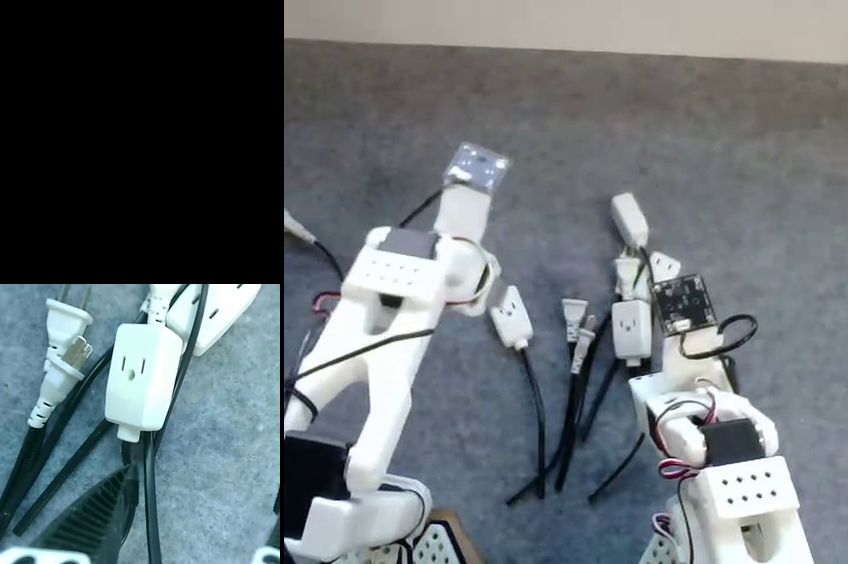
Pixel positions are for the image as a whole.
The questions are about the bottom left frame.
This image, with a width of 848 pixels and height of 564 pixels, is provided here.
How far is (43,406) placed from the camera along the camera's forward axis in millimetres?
139

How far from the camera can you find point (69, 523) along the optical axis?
0.290 ft

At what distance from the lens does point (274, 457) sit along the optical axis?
0.14 m

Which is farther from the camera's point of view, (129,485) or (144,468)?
(144,468)

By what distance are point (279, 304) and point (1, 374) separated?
0.545 ft

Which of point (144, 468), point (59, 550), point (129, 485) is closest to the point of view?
point (59, 550)

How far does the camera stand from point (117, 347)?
0.420ft

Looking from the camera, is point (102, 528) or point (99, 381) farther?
point (99, 381)

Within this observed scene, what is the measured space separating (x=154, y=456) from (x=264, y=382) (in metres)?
0.08

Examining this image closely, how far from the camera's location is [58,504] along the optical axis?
146 mm

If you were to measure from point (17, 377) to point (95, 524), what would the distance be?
0.336 feet

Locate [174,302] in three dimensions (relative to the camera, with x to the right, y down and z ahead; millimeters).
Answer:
(19, -65, 142)

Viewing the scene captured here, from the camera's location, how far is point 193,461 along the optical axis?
145 mm

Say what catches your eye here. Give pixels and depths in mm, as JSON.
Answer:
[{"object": "central socket", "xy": [141, 380], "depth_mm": 123}]

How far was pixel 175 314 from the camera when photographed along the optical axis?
0.14m

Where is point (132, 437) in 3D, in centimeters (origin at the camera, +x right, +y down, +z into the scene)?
(-0.4, 0.7, 12.9)

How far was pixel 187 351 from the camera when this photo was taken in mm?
137
